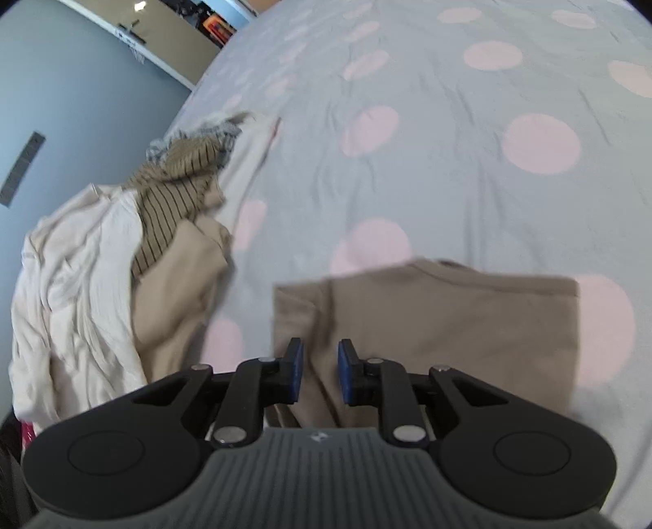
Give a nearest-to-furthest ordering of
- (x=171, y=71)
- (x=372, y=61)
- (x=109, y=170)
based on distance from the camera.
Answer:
(x=372, y=61)
(x=109, y=170)
(x=171, y=71)

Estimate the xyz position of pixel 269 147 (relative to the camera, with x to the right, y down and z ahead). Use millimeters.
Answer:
(-73, -175, 390)

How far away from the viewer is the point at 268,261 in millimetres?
307

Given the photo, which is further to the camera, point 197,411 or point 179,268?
point 179,268

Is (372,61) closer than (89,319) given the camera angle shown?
No

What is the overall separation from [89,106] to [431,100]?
1.699 m

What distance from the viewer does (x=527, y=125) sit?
195 millimetres

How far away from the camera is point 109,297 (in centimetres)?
29.6

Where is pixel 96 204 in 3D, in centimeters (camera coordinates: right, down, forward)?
(-37.0, -11.5, 38.8)

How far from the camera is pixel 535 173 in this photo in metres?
0.182

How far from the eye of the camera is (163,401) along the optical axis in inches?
2.76

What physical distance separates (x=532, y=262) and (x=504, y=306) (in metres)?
0.049

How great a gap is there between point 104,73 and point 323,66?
1.637 m

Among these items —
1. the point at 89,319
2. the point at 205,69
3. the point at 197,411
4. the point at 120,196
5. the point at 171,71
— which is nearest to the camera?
the point at 197,411

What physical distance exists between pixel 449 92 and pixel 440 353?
0.261 metres

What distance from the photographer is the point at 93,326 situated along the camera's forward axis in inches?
11.08

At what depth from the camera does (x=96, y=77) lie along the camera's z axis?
1056mm

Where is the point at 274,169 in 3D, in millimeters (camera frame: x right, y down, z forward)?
(-61, -133, 363)

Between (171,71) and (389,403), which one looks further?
(171,71)

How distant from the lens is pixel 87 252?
336 mm

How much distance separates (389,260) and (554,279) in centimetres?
12.5

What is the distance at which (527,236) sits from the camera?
17.5cm

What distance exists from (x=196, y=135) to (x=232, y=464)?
0.518 metres
